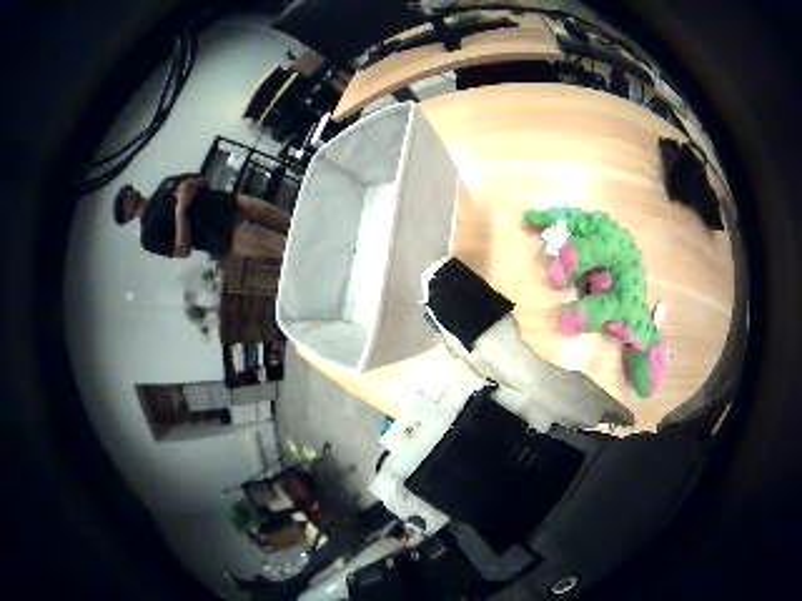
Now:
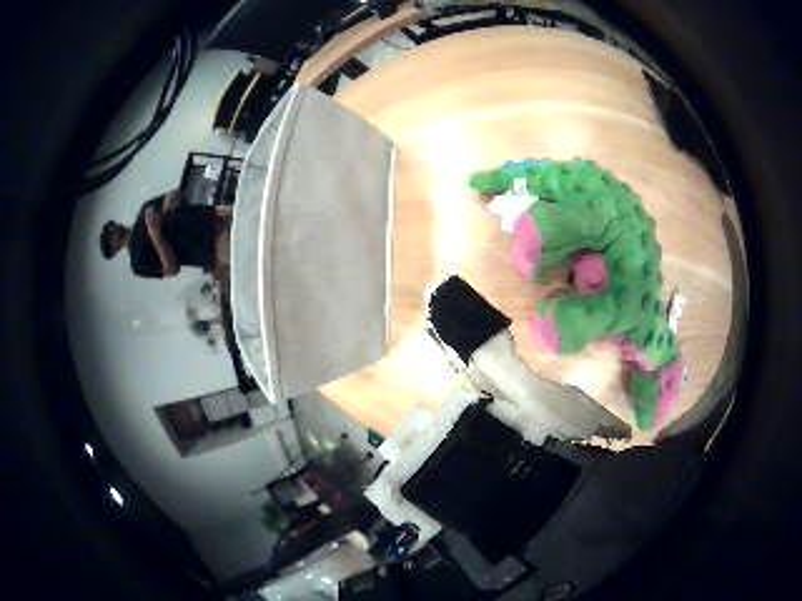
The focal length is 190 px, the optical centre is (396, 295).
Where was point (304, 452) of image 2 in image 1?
[281, 457]
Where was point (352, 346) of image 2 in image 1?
[419, 332]
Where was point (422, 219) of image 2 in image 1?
[480, 237]
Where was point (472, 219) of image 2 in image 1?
[521, 243]
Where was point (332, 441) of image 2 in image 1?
[313, 450]
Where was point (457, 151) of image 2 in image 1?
[511, 191]
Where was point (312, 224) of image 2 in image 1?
[416, 223]
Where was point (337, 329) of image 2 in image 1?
[415, 313]
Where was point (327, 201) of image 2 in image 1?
[425, 209]
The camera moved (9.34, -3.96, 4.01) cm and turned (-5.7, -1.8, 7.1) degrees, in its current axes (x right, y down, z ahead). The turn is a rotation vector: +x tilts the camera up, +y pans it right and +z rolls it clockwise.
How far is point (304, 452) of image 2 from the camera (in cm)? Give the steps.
Match in image 1: (281, 457)
Lens distortion: too large to triangulate
Depth ≈ 271.7 cm
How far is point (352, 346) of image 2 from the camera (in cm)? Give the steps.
Match in image 1: (419, 332)
Lens distortion: small
Without the rotation = (419, 332) rotated by (5.7, 1.8, -7.1) degrees = (428, 309)
Shift in x = 428 - 352 = 76 px
Pixels from centre = 428 - 396 = 32 px
Depth = (focal length × move right - pixels from centre × move ahead) / shift = (190 × 9.34 - 32 × 4.01) / 76 = (1774.6 - 128.32) / 76 = 1646.28 / 76 = 21.7 cm
